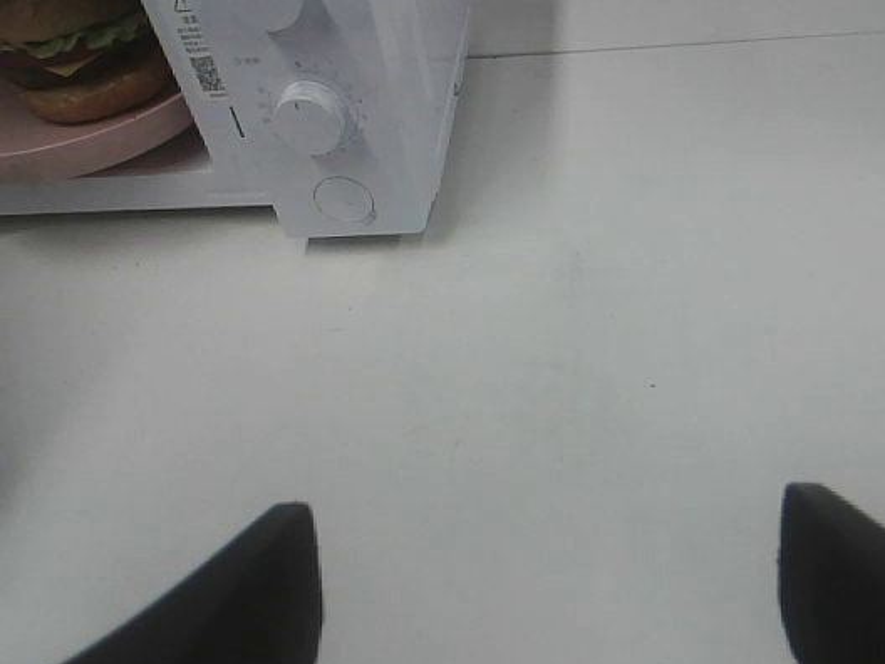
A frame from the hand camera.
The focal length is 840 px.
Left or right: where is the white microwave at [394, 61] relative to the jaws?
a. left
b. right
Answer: a
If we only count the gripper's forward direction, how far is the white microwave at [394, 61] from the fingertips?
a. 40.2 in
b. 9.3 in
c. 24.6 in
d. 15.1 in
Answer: d
